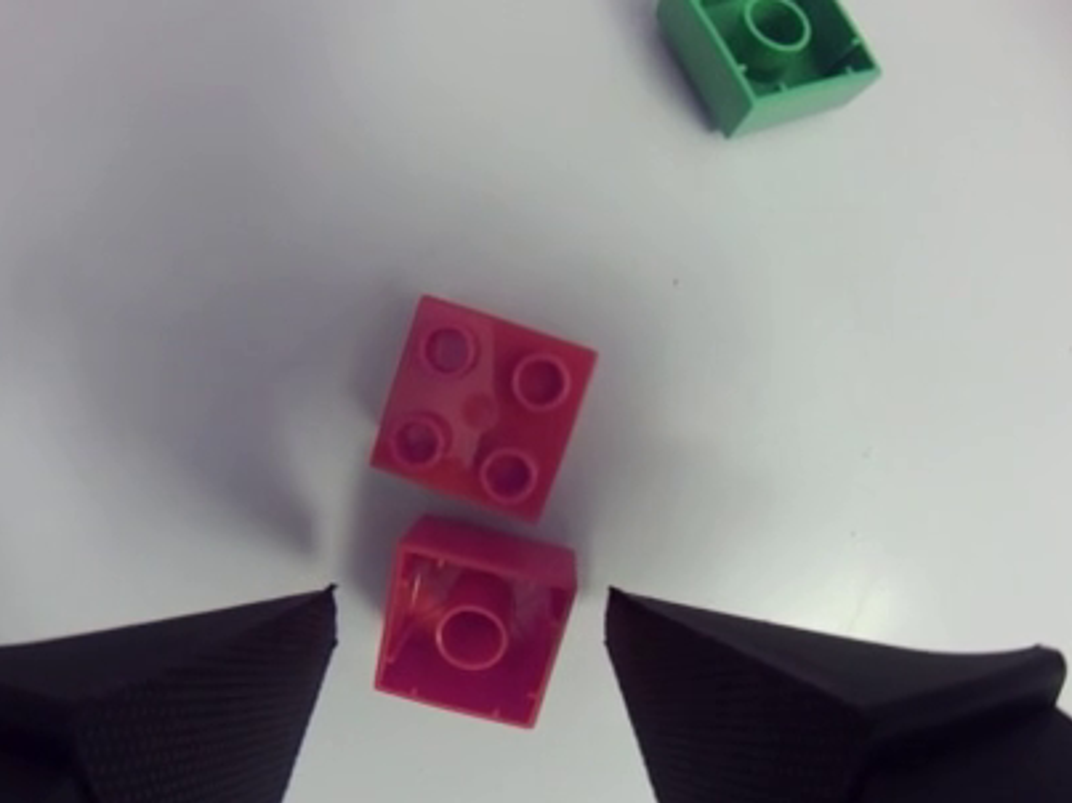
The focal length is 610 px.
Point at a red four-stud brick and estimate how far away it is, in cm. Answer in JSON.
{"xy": [482, 402], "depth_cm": 10.1}
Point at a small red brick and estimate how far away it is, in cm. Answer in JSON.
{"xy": [480, 618], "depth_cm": 11.0}
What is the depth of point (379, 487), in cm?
12.5
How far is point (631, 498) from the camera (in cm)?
11.9
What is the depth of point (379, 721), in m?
0.135
